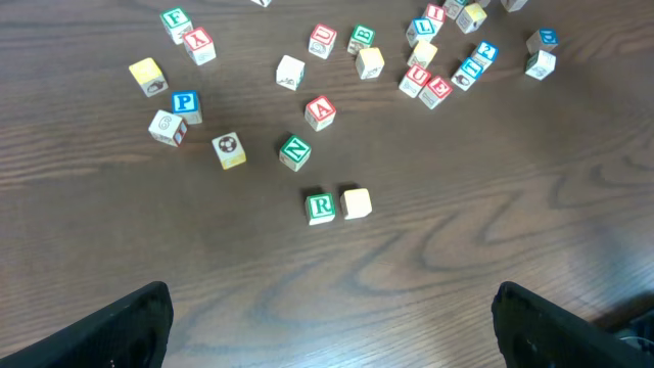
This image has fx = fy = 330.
To stop the green-faced cube located at <296, 149> from being pushed sideways into the block located at <146, 72>, which side of the green-faced cube located at <296, 149> should a stopper go on, left or right, as the camera sees it?

left

In a horizontally flipped copy of this photo, which side would the block located at <146, 72> be on compared with the green-faced cube located at <296, 149>, left or right?

right

